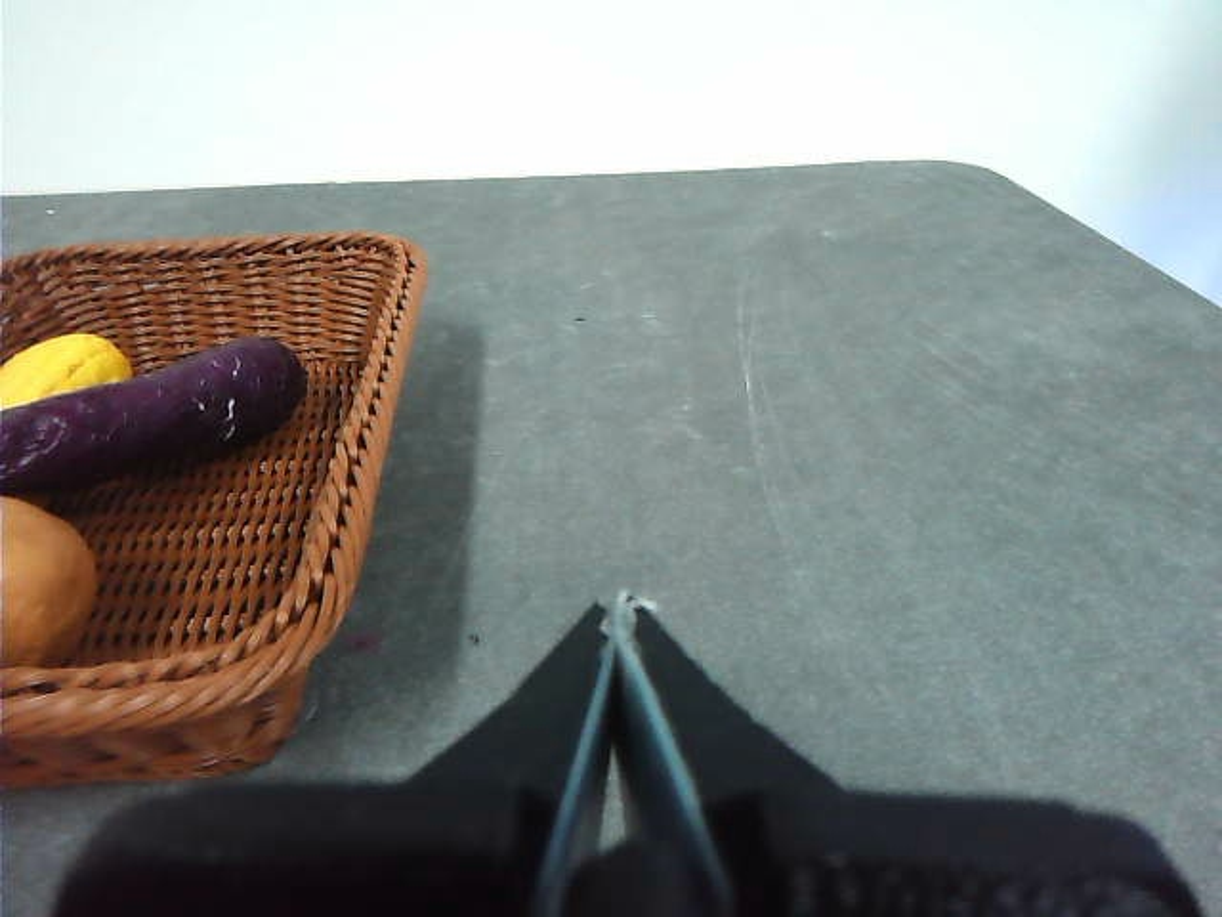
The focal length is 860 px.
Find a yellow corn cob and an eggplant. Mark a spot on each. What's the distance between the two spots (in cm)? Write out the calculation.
Yellow corn cob: at (62, 363), depth ~ 33.1 cm
Eggplant: at (231, 392), depth ~ 32.2 cm
Gap in the image plane ~ 7.0 cm
Depth gap = 33.1 - 32.2 = 0.9 cm
Distance = sqrt(gap in the image plane**2 + depth gap**2) = sqrt(7.0**2 + 0.9**2) = 7.1 cm
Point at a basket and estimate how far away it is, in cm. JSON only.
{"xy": [231, 554], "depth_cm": 30.5}
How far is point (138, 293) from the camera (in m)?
0.404
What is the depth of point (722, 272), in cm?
55.1
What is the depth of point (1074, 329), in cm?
47.1
